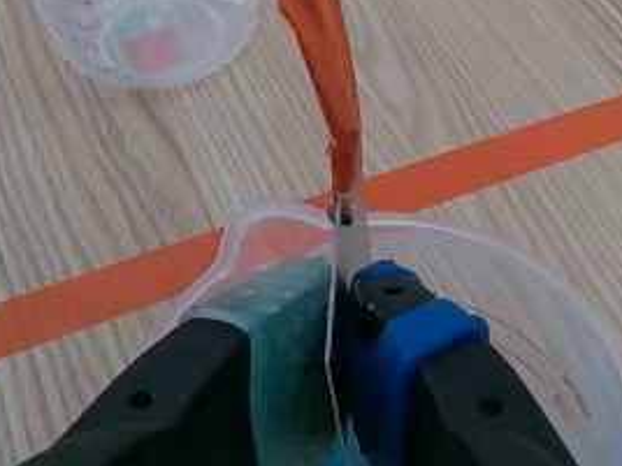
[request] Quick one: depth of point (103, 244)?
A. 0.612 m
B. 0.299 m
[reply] B
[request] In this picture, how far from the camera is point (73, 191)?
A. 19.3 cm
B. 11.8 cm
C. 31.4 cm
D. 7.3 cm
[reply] C
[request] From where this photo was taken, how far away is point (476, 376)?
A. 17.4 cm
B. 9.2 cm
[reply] B
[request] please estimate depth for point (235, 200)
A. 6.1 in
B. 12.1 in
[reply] B
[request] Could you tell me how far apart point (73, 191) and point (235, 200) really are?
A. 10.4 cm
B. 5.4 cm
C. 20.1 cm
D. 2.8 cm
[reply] B
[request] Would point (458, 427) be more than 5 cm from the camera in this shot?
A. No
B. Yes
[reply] B
